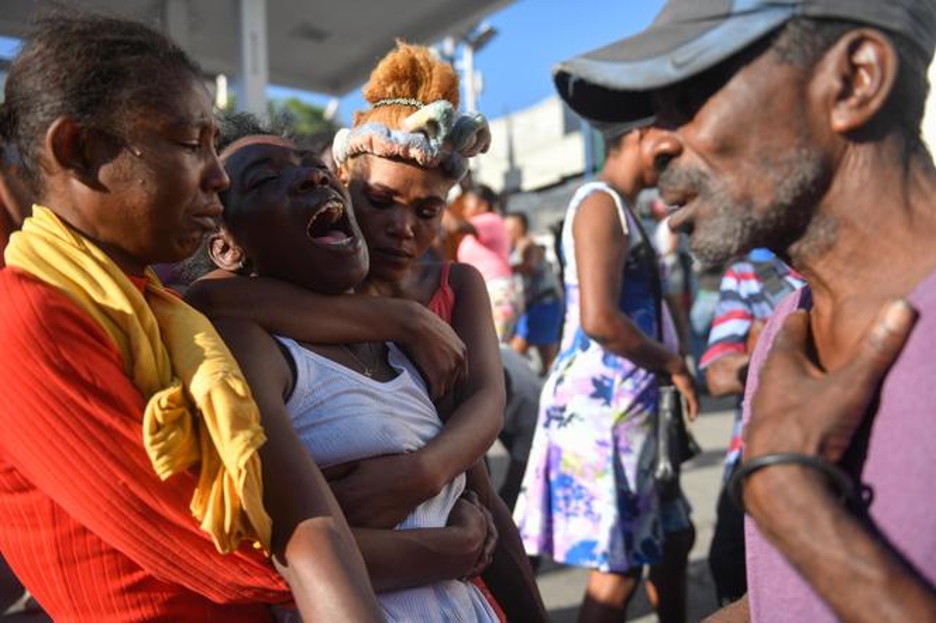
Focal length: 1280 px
| depth of the surface at (527, 386) | 3.31 metres. |
| camera range gap the floral skirt located at (596, 470) over the yellow scarf located at (167, 378) | 1.20 metres. |
| distance camera to the colorful head wrap | 1.99 metres. |
| the surface at (453, 536) distance from viewpoint | 1.75 metres. |
| d(the surface at (453, 536), the colorful head wrap located at (420, 137)) | 0.63 metres. |
| the yellow scarf located at (167, 378) to the surface at (527, 386) straight line | 1.86 metres. |
| distance from the surface at (86, 406) to the floral skirt located at (596, 470) | 1.46 metres. |
